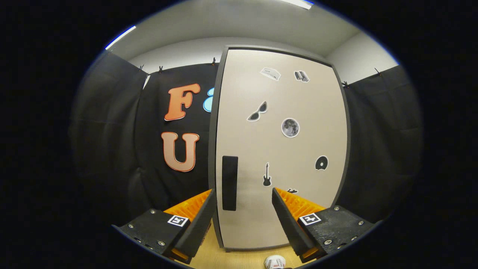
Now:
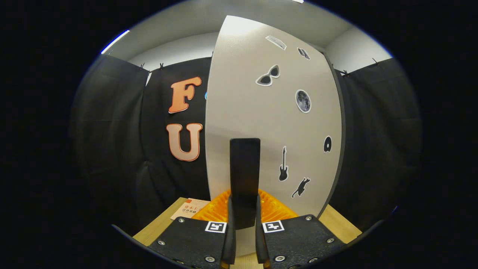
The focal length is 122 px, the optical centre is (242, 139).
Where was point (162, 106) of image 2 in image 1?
[158, 112]
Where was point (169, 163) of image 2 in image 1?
[162, 172]
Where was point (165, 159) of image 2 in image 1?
[158, 168]
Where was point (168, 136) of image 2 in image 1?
[162, 145]
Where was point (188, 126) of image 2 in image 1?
[184, 136]
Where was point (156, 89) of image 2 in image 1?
[153, 93]
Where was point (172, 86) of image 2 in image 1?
[170, 91]
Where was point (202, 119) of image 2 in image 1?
[198, 129]
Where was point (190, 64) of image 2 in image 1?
[189, 69]
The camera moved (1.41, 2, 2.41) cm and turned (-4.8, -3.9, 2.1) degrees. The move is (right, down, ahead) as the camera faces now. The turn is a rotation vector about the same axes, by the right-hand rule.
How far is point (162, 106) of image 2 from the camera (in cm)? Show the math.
Match in image 1: (158, 112)
Lens distortion: too large to triangulate
Depth ≈ 79.5 cm
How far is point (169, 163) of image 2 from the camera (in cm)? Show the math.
Match in image 1: (162, 172)
Lens distortion: too large to triangulate
Depth ≈ 79.5 cm
